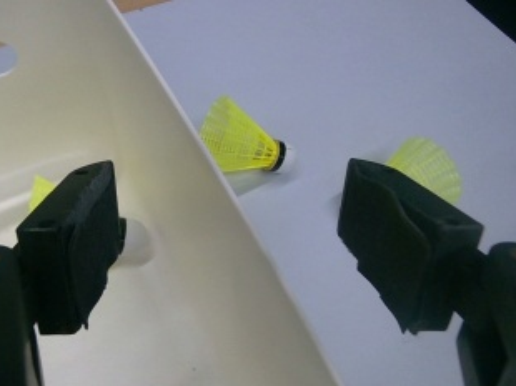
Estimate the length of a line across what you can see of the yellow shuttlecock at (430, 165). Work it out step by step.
True span ≈ 5.1 cm
Edge pixels: (400, 146), (459, 183)
Apparent span = √((459 - 400)² + (183 - 146)²) = 70 px
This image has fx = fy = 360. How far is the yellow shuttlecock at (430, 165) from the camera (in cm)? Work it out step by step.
Distance from the camera = focal length × true span / apparent span = 360 × 5.1 / 70 = 26.2 cm
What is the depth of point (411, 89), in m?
0.384
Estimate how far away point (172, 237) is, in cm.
24.9
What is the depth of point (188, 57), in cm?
35.6
